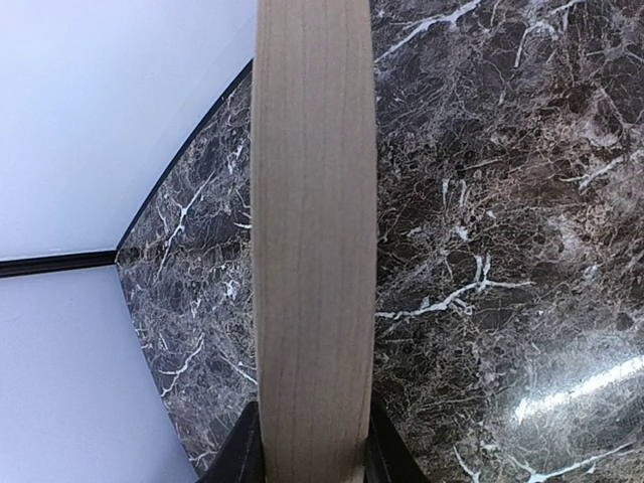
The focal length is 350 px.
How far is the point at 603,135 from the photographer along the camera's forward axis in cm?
20.2

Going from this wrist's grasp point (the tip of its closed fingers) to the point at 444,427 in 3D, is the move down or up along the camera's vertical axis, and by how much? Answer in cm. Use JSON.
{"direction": "down", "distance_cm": 13.7}

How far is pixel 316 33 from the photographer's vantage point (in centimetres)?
6.8

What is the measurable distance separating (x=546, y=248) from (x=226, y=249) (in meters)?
0.393

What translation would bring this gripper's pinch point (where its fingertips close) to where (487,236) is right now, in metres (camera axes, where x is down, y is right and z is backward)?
(-0.057, 0.151, -0.179)

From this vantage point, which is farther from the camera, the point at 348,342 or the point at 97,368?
the point at 97,368

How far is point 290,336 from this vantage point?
0.231ft

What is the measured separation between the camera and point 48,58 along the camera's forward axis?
0.915 feet

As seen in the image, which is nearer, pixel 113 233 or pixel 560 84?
pixel 560 84

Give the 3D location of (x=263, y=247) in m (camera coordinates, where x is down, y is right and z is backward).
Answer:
(0.001, -0.010, -0.069)

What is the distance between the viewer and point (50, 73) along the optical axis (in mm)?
298

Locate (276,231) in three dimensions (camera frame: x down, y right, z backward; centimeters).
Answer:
(-0.2, -0.7, -6.9)

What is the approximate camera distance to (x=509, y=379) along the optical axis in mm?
262

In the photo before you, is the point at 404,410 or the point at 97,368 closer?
the point at 404,410

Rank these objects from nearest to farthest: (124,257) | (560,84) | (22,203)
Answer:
(560,84) → (22,203) → (124,257)

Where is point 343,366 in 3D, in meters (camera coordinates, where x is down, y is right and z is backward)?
(0.027, 0.007, -0.071)

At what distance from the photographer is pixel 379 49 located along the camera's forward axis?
31.6 cm

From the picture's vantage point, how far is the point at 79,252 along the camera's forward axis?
2.320 feet

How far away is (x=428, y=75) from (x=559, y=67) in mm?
126

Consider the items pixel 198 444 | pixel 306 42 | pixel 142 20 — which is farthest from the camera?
pixel 198 444

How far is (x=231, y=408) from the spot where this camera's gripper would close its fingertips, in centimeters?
48.5

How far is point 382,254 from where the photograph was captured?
1.099ft

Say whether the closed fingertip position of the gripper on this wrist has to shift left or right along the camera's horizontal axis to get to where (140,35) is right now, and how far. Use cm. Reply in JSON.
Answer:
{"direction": "left", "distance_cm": 20.6}

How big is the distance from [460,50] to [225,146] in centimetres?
33.0

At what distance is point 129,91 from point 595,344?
0.598 meters

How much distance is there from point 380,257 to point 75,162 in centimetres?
48.7

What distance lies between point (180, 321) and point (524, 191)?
55.6 centimetres
